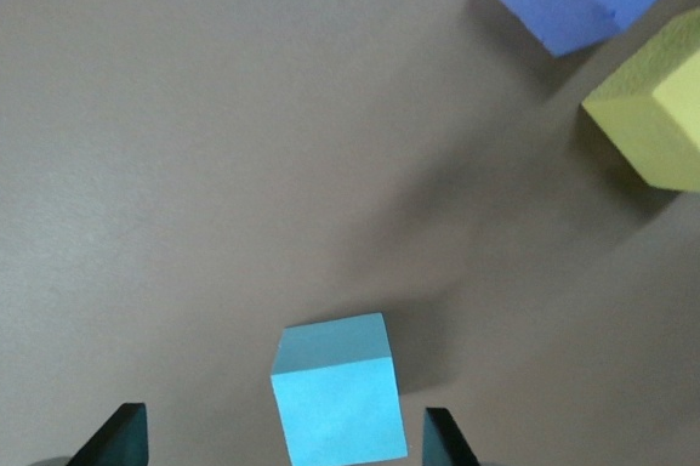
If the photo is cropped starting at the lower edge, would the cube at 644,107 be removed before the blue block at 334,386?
no
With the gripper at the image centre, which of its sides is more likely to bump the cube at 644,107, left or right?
right
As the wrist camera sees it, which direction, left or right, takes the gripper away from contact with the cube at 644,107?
left
